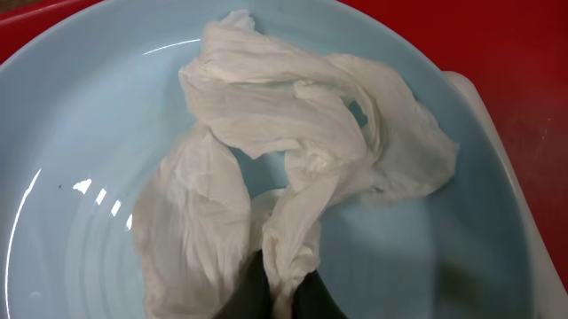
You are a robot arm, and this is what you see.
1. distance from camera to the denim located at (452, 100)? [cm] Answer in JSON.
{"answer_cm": null}
2. Point to a pale blue plate. Answer in JSON.
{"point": [81, 133]}
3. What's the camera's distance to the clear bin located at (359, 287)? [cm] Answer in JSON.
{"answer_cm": null}
4. Find a red tray and give the pixel. Answer in JSON.
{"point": [532, 53]}
5. How far from the camera would you say the crumpled white paper located at (284, 168) is? [cm] Answer in JSON.
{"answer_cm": 10.4}
